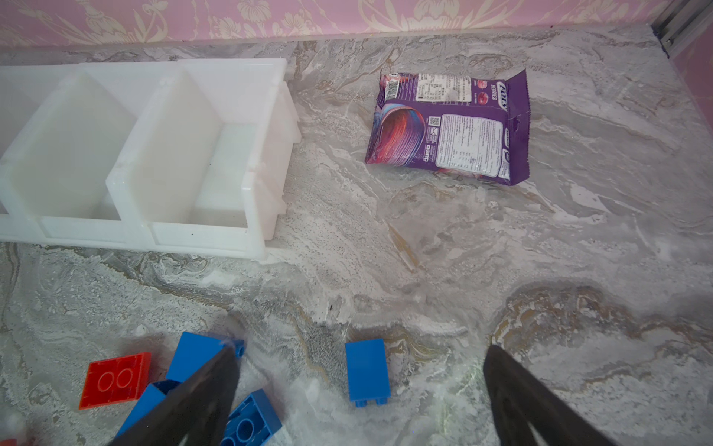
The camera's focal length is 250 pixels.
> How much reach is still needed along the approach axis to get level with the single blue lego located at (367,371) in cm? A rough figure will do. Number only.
6
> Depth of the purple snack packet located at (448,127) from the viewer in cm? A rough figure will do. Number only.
26
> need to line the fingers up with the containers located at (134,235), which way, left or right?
left
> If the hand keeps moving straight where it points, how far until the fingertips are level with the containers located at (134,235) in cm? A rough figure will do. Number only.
14
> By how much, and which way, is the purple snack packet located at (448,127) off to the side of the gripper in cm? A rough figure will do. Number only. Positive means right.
10
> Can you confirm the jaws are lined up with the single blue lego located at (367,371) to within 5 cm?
no
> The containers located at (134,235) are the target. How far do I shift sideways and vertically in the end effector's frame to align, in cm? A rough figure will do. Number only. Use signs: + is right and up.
(-20, -3)
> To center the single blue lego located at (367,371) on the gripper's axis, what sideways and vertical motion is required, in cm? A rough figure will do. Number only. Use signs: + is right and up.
(1, -10)
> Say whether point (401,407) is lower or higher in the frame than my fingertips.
lower
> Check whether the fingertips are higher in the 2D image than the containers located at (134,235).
no
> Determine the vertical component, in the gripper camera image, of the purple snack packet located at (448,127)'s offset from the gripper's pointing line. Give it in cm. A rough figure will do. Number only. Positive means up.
5
